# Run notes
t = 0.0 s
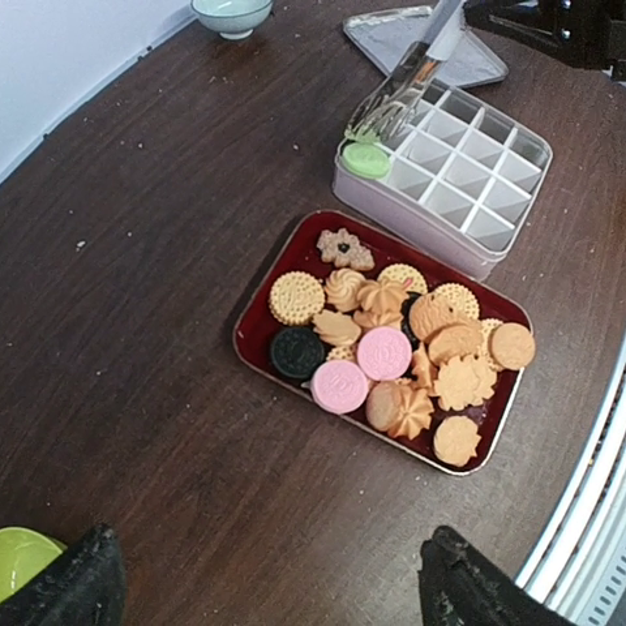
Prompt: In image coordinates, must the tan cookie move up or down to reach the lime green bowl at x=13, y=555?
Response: down

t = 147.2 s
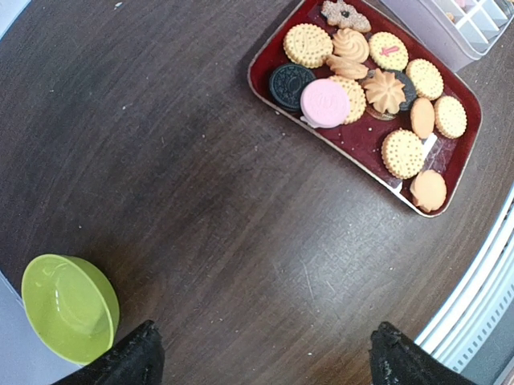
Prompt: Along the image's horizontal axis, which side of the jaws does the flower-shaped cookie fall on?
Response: right

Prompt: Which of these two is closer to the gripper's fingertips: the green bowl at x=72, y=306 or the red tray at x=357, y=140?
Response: the red tray

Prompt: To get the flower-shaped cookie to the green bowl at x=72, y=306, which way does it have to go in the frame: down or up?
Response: down

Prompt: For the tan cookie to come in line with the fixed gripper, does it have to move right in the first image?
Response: no

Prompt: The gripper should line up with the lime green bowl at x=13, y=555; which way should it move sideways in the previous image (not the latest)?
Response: left

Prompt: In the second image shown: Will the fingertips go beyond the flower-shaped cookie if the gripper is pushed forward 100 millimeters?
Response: no

